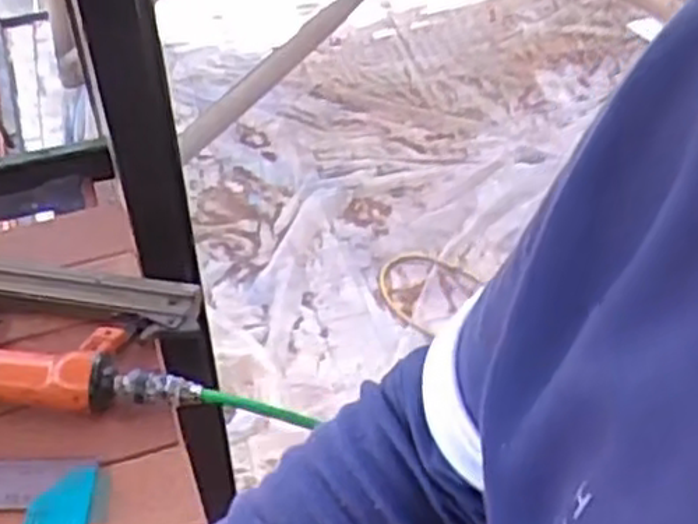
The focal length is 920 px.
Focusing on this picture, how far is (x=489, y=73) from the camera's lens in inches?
105.16

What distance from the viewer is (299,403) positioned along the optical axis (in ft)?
5.432

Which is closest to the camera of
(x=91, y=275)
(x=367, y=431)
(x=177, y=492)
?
(x=367, y=431)

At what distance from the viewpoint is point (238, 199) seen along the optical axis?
207.9 cm

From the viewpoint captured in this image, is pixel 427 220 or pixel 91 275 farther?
pixel 427 220

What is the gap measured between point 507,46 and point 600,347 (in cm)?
269.2

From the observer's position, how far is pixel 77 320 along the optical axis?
2.195ft

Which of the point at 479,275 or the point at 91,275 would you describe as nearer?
the point at 91,275

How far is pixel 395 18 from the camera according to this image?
9.400ft

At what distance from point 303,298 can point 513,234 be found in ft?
1.747

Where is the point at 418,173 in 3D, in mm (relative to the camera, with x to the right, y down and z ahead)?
(164, -210, 2212)

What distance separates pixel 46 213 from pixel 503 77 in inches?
80.38

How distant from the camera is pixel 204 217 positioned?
202.3 cm

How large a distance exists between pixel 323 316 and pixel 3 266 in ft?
3.701

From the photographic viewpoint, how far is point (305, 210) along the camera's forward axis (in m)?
2.055

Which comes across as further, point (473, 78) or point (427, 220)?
point (473, 78)

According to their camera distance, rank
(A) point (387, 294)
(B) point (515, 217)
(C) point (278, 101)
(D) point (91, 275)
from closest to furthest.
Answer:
(D) point (91, 275) → (A) point (387, 294) → (B) point (515, 217) → (C) point (278, 101)

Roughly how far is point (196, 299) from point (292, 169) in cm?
151.2

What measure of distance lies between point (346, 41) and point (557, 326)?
245.8cm

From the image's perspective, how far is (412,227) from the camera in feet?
6.678

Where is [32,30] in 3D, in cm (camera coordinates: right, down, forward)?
(-85.0, -62.3, 243.5)

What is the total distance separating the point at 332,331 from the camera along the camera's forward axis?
1794mm

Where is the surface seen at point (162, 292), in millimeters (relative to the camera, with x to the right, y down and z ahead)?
(-141, 23, 692)
